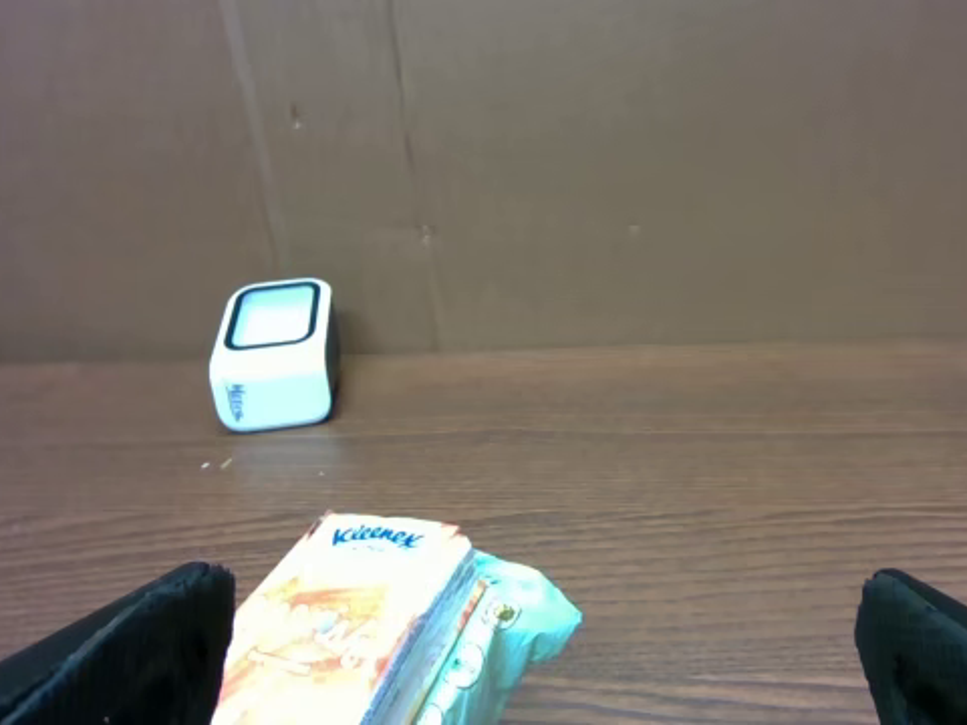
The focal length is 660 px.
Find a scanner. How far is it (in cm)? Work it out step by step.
Pixel: (272, 353)
Edges: (210, 360), (332, 350)
Apparent span = sqrt((332 - 210)^2 + (360 - 350)^2) = 122 px
True span: about 9.3 cm
Distance from the camera = focal length * true span / apparent span = 660 * 9.3 / 122 = 50.3 cm
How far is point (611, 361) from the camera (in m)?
0.60
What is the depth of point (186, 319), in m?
0.67
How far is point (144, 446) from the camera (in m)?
0.51
